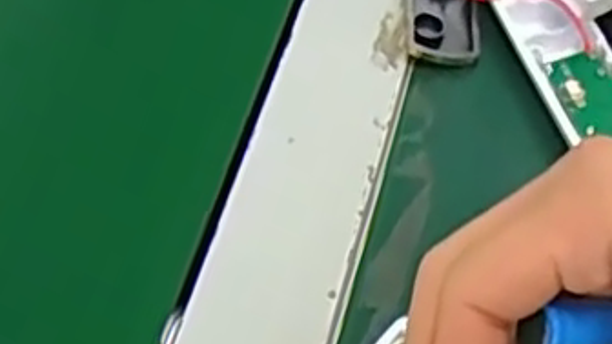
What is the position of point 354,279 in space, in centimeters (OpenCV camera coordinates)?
(1.3, 2.9, 31.4)

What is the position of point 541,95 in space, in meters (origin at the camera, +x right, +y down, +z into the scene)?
(0.069, -0.022, 0.330)

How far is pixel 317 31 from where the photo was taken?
0.367 m

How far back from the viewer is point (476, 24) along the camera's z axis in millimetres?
354

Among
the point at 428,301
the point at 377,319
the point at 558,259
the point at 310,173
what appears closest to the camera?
the point at 558,259

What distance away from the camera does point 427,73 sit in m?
0.352

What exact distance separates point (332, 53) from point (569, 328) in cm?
14.1

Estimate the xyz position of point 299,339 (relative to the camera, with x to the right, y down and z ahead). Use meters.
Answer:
(-0.001, 0.044, 0.304)

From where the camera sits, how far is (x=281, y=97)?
351 millimetres

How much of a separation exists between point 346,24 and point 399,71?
0.028 m

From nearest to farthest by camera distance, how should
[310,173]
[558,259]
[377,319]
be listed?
[558,259] < [377,319] < [310,173]

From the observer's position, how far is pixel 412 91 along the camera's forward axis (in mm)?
350

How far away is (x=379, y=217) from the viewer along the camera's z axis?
1.069 feet

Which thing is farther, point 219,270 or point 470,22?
point 470,22

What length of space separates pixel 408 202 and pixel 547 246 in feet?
0.314

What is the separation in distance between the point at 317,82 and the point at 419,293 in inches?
4.17

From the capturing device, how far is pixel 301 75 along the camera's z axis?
35.6cm

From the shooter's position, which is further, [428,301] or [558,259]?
[428,301]

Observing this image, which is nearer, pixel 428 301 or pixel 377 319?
pixel 428 301

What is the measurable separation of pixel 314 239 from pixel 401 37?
0.246 feet

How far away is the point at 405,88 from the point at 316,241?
60 mm

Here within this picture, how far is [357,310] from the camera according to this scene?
0.307 metres

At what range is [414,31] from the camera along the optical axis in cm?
35.3
